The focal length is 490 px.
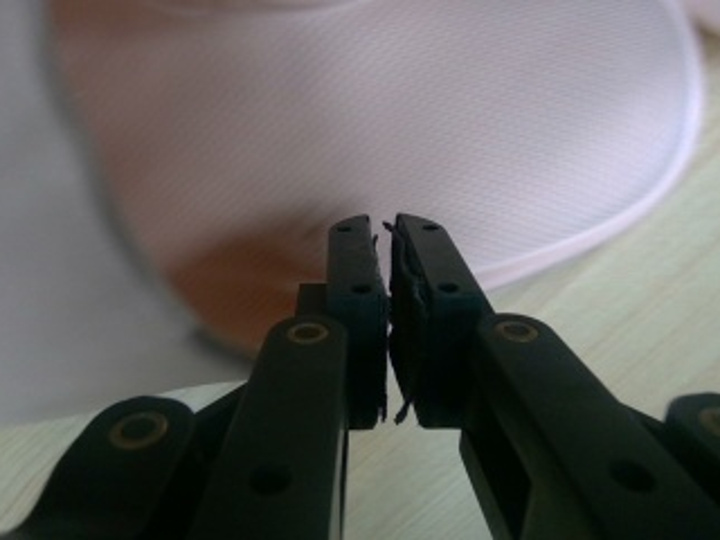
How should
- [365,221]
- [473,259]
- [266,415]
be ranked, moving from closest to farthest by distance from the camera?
[266,415] < [365,221] < [473,259]

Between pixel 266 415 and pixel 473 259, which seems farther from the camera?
pixel 473 259

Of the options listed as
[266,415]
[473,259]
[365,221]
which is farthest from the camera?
[473,259]

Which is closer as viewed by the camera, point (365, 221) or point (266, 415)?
point (266, 415)

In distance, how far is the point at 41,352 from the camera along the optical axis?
130mm

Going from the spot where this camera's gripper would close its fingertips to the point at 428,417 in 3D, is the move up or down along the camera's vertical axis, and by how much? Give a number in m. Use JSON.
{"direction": "down", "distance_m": 0.032}

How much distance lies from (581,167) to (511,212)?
27mm

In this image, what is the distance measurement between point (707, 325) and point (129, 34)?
0.687 feet

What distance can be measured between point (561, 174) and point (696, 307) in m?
0.072

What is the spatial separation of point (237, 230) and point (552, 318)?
0.107 metres

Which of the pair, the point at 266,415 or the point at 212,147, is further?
the point at 212,147

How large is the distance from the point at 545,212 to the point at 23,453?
17.8 centimetres

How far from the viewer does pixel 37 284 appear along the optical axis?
125 millimetres

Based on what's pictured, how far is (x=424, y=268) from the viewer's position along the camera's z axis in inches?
3.63

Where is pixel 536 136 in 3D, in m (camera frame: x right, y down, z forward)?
(0.055, -0.042, 0.153)

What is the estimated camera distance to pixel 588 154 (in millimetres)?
157

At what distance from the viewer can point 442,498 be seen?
171 mm

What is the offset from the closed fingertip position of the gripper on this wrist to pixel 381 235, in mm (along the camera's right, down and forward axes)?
(4, -6, 41)

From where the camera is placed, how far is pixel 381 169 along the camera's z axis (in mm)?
147

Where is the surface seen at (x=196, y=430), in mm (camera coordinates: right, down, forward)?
(-21, 21, 62)

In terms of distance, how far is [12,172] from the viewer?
0.130m

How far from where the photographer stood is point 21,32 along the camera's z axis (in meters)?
0.125

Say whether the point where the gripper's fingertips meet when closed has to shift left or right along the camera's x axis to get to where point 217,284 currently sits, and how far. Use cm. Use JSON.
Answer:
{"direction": "left", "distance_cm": 4.3}

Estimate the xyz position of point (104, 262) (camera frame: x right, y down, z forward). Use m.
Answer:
(-0.070, -0.002, 0.132)

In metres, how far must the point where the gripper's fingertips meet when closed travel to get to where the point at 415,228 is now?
0.012

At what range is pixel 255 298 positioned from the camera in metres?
0.142

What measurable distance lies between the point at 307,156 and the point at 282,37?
0.033 meters
